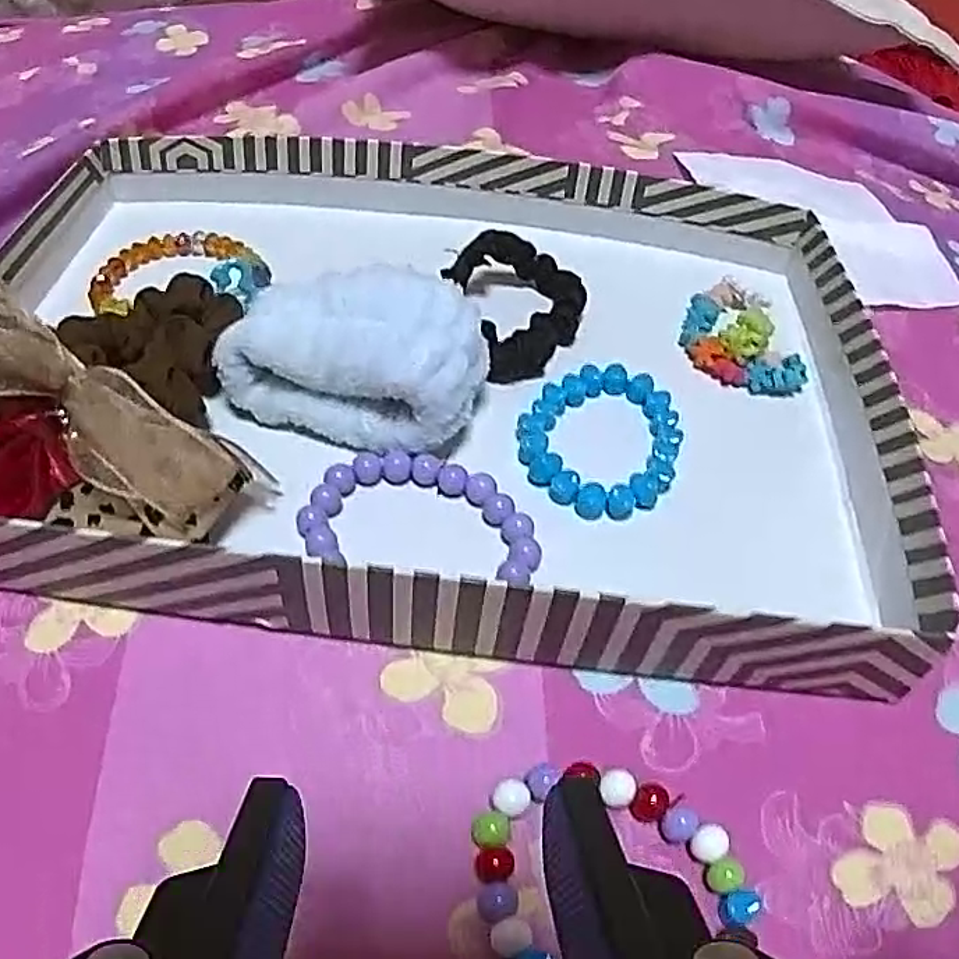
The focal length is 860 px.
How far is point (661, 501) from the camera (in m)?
0.27
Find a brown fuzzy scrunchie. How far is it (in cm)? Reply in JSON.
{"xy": [174, 322], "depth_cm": 27.0}
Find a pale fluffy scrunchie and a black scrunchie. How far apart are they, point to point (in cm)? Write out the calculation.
Pale fluffy scrunchie: pixel (375, 360), depth ~ 25.3 cm
Black scrunchie: pixel (515, 360), depth ~ 29.2 cm
Gap in the image plane ~ 4.7 cm
Depth gap = 29.2 - 25.3 = 3.9 cm
Distance = sqrt(gap in the image plane**2 + depth gap**2) = sqrt(4.7**2 + 3.9**2) = 6.1 cm
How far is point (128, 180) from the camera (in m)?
0.36
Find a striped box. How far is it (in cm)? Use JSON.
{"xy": [283, 593], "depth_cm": 21.5}
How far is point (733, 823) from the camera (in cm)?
20.7
